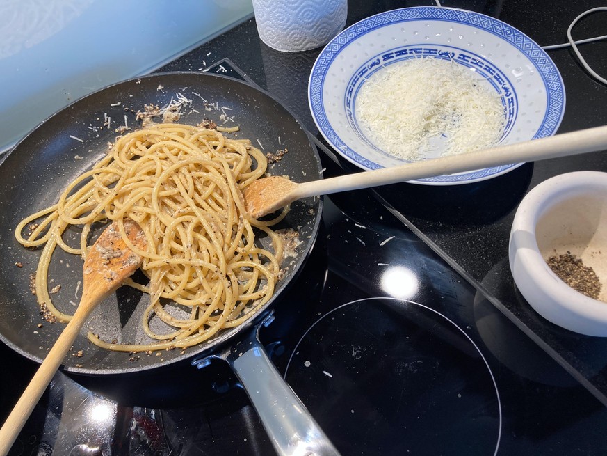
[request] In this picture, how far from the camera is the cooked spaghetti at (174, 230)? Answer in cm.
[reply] 47.9
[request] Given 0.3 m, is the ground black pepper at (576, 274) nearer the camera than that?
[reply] No
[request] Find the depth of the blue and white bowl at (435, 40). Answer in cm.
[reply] 57.4
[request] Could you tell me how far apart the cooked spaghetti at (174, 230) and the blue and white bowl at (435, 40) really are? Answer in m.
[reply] 0.318
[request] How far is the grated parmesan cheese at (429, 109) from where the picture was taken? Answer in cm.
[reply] 52.3
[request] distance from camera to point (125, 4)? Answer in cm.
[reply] 60.7
